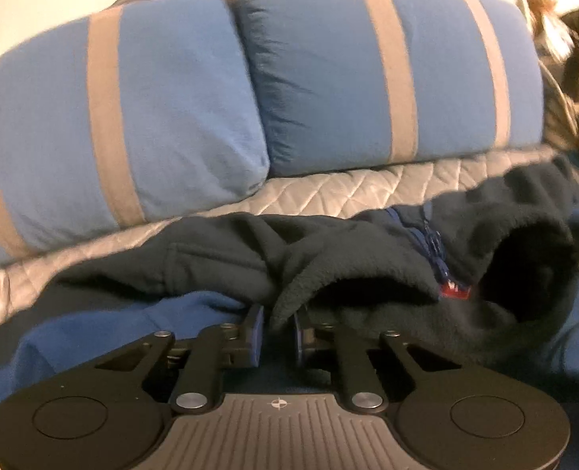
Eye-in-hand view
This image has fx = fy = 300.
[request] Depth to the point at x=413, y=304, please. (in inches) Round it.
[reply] 6
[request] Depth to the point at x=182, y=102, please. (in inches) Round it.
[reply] 12
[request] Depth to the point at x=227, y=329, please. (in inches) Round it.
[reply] 4
